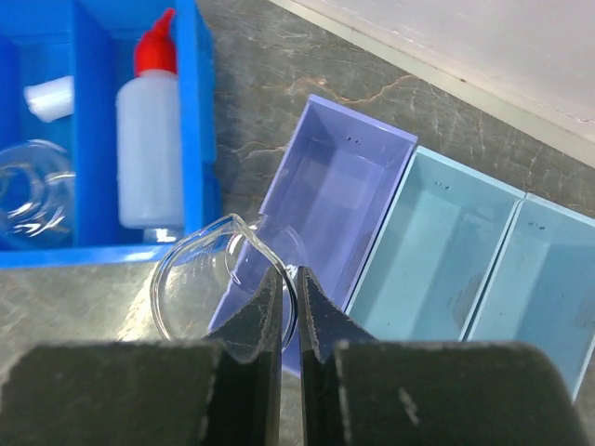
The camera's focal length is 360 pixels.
Between pixel (111, 429) and pixel (96, 39), the greater distance from the camera belongs to pixel (96, 39).
From the viewpoint of this photo, pixel (248, 92) is 310 mm away.
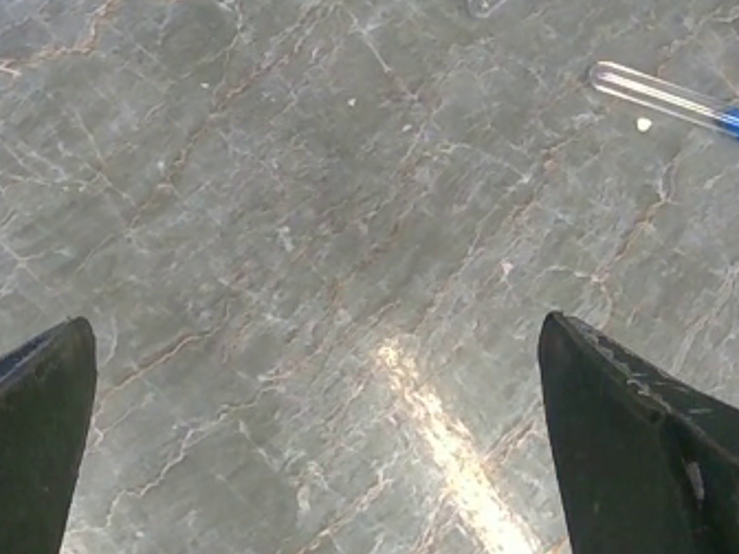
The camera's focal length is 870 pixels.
From the viewpoint of this photo, pixel (51, 267) is 330 mm away.
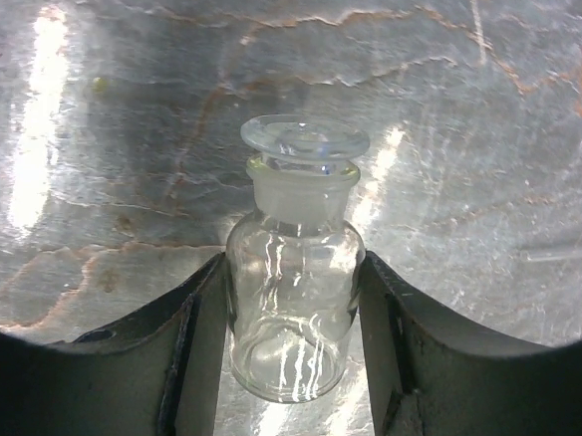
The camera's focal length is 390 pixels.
From the viewpoint of this photo, pixel (155, 62) is 122 mm away.
